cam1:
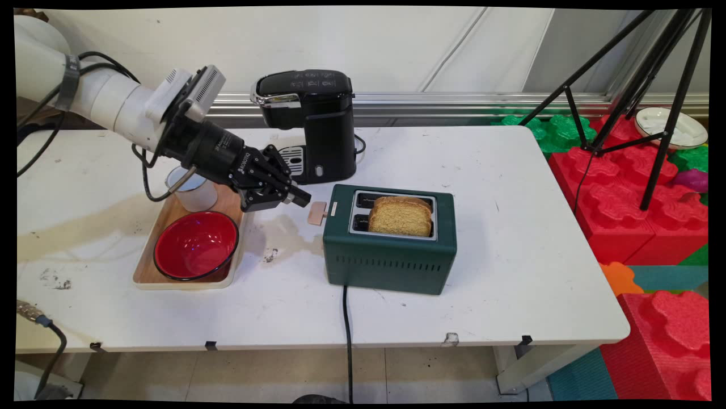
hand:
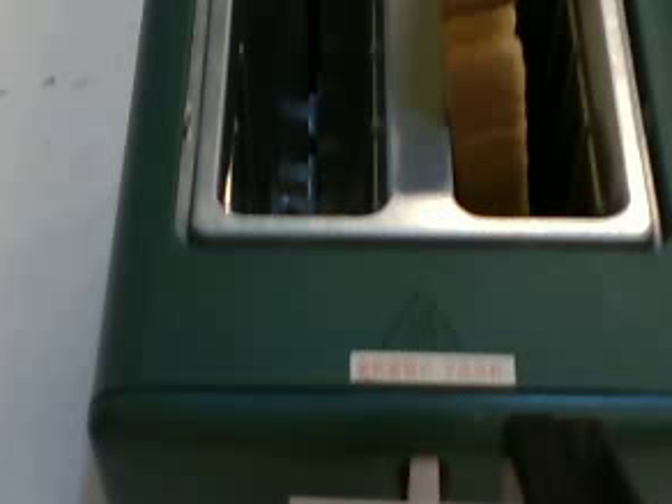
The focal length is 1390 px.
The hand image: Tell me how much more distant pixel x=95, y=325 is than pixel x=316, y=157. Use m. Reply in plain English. Roughly 0.062 metres.
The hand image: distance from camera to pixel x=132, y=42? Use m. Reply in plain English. It's 0.552 metres away.
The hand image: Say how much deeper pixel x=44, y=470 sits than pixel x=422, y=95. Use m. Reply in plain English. Looks like 0.136 metres.
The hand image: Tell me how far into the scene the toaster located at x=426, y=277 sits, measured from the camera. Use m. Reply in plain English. 0.270 metres, roughly.
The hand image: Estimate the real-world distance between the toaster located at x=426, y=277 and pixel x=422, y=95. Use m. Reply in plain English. Looks like 0.050 metres.
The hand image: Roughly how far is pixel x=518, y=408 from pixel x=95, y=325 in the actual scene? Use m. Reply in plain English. Approximately 0.245 metres.
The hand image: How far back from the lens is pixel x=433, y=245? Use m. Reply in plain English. It's 0.275 metres away.
